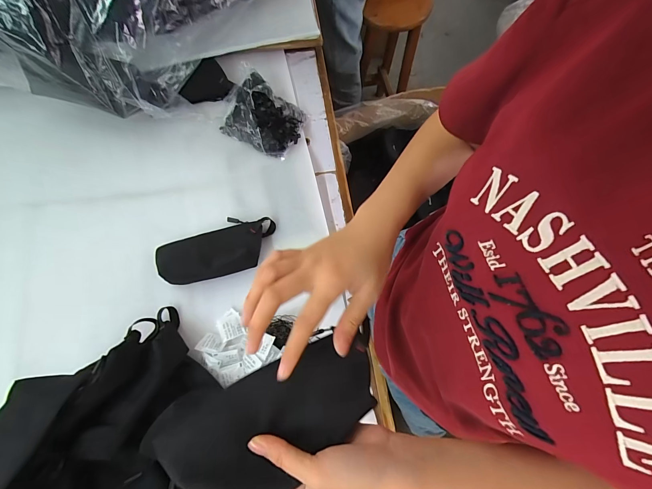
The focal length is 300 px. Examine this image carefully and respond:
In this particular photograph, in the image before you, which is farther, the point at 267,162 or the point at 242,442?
the point at 267,162

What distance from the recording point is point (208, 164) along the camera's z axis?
60.0cm

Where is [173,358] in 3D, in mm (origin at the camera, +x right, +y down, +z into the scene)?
(-243, 181, 477)

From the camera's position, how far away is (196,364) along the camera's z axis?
0.484 meters

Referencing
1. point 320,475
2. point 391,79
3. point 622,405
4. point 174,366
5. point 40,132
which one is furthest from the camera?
point 391,79

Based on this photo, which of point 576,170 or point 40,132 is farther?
point 40,132

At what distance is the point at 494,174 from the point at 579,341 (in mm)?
114

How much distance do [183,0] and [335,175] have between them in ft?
1.359

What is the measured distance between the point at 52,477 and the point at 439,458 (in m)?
0.471

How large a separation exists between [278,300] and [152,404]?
1.093ft

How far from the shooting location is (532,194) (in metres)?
0.190

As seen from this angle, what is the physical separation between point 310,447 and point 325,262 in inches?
5.99

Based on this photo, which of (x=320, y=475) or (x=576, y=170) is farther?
(x=320, y=475)

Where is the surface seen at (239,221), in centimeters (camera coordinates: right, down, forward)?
(-16.3, -4.3, 56.5)

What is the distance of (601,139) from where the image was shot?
0.539ft

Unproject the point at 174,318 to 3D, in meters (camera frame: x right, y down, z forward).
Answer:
(-0.263, 0.129, 0.521)

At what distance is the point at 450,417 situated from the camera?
328 millimetres

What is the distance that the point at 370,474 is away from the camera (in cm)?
23.1

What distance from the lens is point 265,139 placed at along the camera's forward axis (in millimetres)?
607

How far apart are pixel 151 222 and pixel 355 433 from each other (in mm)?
529

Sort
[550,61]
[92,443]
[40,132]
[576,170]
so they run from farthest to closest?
1. [40,132]
2. [92,443]
3. [550,61]
4. [576,170]

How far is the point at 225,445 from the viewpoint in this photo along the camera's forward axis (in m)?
0.241

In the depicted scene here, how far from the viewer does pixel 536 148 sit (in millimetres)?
192
